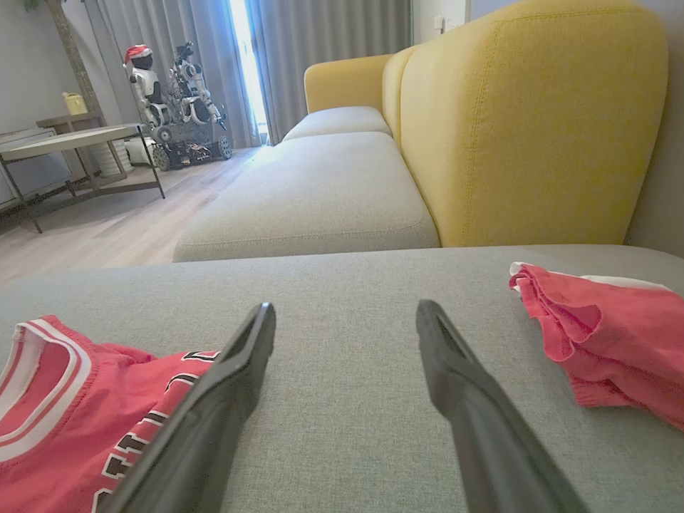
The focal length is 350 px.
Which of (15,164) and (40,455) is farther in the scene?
(15,164)

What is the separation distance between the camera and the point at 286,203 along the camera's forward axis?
790mm

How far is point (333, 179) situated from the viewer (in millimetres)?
924

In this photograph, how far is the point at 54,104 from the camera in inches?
110.79

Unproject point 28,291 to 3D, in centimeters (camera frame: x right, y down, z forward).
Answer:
(-48.8, 5.4, 52.8)

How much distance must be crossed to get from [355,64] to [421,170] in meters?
2.141

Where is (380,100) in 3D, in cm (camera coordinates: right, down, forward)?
(28.7, -116.9, 273.6)

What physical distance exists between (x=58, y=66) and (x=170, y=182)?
1.375 m

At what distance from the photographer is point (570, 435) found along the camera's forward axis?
0.226 m

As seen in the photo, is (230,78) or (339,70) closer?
(339,70)

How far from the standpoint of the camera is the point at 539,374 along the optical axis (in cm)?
27.3

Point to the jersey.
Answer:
(26, 420)

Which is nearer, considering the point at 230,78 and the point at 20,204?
the point at 20,204

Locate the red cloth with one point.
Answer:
[640, 357]

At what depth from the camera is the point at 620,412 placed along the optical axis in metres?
0.238

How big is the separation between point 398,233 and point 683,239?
0.444 m

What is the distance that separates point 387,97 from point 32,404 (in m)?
2.181

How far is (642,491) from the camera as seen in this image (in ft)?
0.630

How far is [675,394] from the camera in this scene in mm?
212
